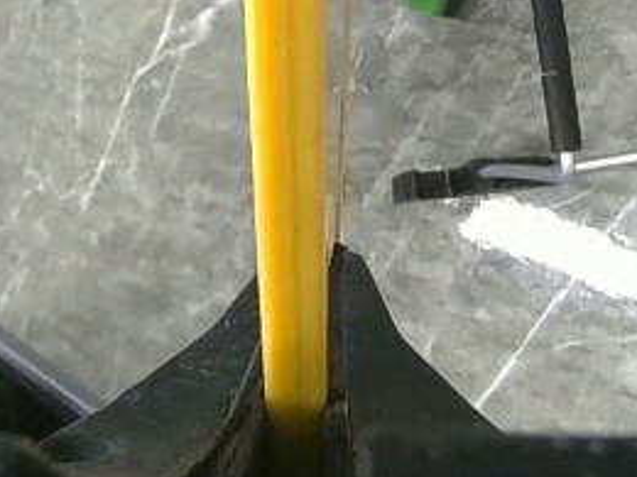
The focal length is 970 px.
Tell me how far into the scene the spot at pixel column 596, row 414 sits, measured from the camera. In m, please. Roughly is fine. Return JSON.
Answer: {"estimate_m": 0.43}
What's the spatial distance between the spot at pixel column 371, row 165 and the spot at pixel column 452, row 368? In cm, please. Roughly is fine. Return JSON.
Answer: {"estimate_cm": 11}
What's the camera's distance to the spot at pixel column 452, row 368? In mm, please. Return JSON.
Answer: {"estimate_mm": 472}
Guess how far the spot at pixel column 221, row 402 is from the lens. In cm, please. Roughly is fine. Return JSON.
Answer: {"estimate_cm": 9}
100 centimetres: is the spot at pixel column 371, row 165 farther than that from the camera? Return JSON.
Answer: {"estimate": false}
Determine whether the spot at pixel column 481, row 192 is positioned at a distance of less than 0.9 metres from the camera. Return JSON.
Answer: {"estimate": true}
